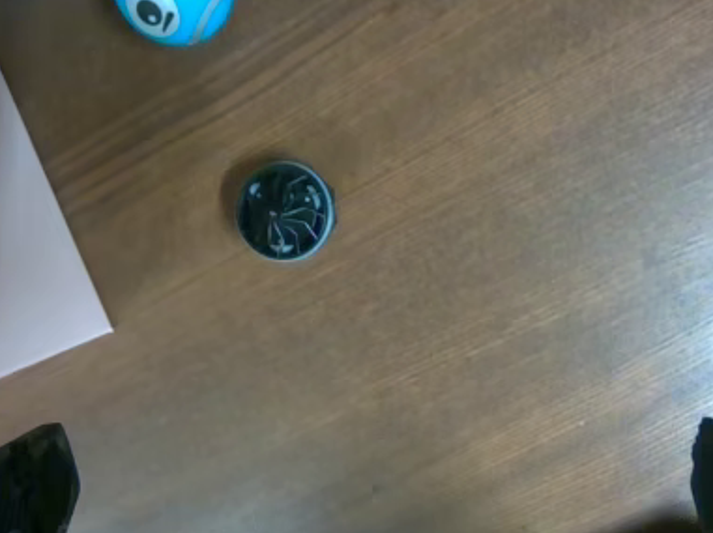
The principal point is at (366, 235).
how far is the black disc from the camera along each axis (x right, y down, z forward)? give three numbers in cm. (-4.1, -1.5, 31.6)
